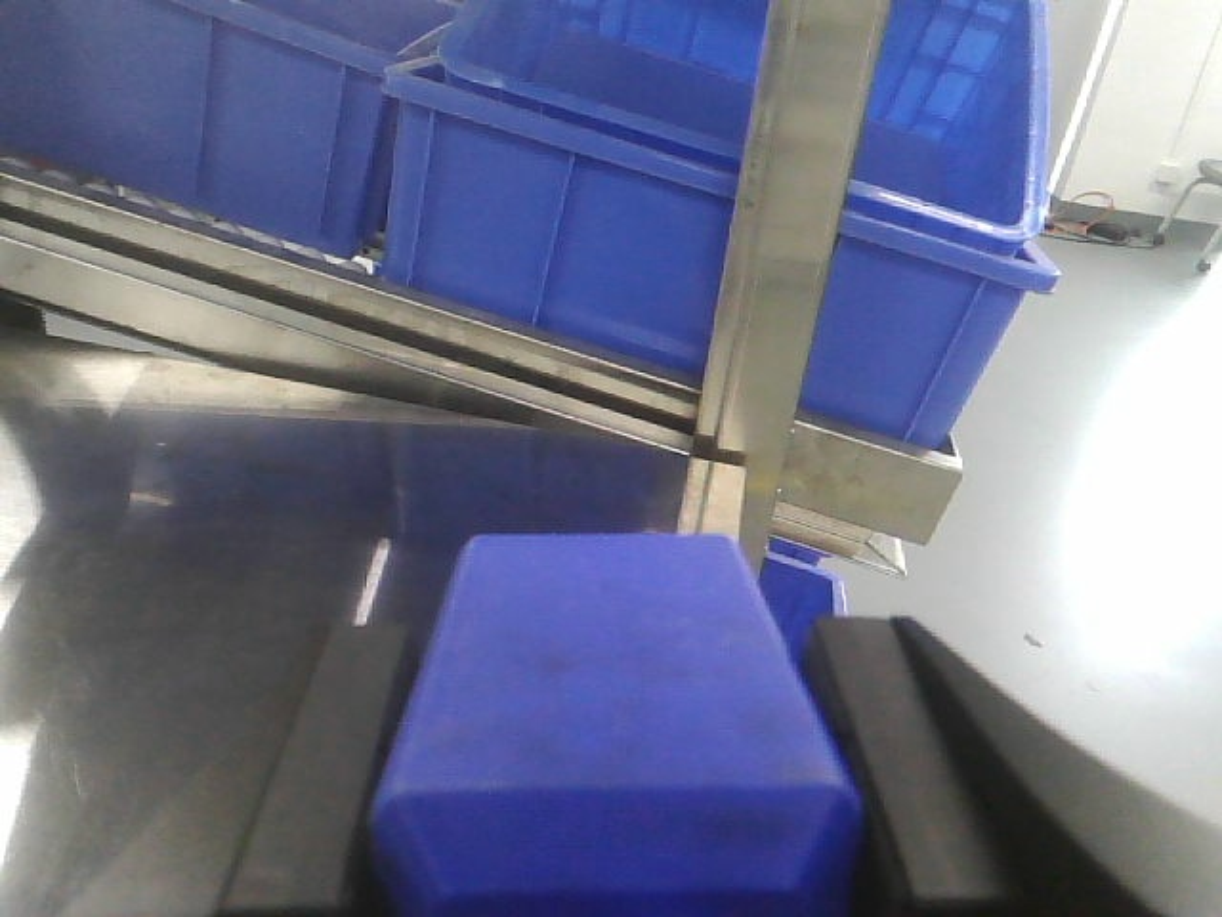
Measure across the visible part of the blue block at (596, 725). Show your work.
True size ≈ 3.8 cm
Opposite edges: (403, 725), (823, 725)
Apparent size = 823 - 403 = 420 px
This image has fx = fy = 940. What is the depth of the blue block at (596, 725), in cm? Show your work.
Depth = focal length × true size / apparent size = 940 × 3.8 / 420 = 8.5 cm
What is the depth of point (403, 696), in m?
0.096
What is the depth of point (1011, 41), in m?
0.786
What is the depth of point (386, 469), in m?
0.573
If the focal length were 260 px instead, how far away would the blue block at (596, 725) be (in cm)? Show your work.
Depth = focal length × true size / apparent size = 260 × 3.8 / 420 = 2.4 cm
